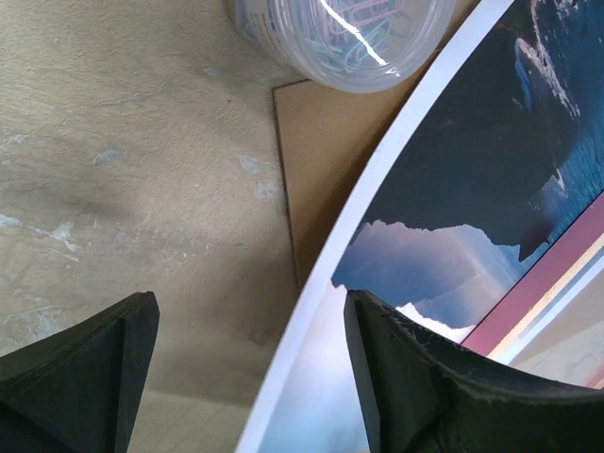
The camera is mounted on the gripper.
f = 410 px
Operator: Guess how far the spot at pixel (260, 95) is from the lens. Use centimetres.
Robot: Depth: 17.0 cm.
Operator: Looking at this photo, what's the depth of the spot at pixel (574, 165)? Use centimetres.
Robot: About 28.6 cm.
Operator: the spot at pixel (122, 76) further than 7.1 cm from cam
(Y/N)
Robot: Y
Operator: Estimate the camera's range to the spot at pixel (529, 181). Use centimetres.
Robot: 27.2 cm or so.
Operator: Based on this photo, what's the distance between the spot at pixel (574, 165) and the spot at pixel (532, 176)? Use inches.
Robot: Around 1.6 in, point to point.
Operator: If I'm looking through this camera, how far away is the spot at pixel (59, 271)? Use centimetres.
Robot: About 16.5 cm.
